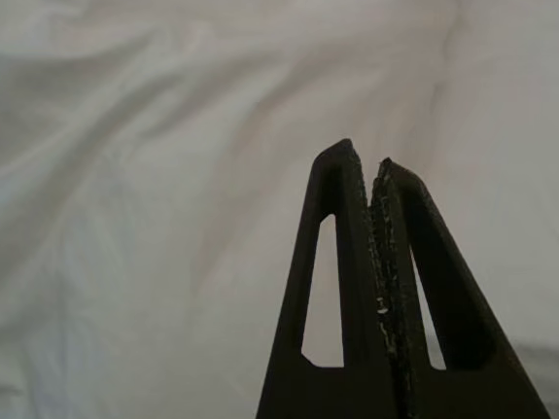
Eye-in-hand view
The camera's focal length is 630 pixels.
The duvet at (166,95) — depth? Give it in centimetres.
38.4cm
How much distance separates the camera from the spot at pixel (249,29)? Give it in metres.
0.417m
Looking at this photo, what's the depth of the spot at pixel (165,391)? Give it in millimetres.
367mm
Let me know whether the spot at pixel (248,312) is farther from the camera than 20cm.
Yep
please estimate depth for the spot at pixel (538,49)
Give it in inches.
26.8in
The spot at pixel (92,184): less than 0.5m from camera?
Yep
